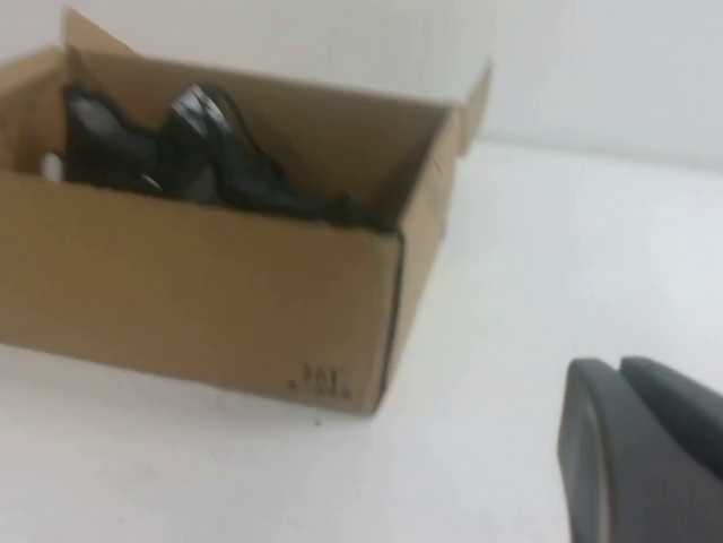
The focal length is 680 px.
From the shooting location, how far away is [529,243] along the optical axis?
58.6 centimetres

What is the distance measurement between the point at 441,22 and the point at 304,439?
512mm

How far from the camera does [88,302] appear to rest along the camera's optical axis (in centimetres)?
39.2

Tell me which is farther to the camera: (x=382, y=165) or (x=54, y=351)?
(x=382, y=165)

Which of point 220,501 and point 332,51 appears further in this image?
point 332,51

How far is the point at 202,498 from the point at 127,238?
13.9 cm

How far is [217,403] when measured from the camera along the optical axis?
0.40 metres

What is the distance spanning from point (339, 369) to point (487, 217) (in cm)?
30.0

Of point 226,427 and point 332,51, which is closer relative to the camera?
point 226,427

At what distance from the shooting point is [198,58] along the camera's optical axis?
2.603ft

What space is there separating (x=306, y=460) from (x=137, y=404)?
0.11 metres

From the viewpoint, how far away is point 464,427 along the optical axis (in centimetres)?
39.3

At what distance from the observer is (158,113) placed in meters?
0.55

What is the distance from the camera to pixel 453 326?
1.562 ft

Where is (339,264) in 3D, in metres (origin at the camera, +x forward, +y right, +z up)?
(0.335, -0.006, 0.007)

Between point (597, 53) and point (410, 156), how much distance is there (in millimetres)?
328

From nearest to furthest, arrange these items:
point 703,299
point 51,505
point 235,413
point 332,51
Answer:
1. point 51,505
2. point 235,413
3. point 703,299
4. point 332,51

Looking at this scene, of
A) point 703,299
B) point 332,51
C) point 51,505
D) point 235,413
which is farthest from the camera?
point 332,51

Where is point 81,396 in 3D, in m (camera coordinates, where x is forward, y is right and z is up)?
(0.396, -0.156, -0.068)

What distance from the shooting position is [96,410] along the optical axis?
38.6cm

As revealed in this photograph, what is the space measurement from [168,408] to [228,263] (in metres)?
0.10

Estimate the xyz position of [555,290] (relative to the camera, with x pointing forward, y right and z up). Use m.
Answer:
(0.525, 0.157, -0.008)

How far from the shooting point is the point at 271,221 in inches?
13.01
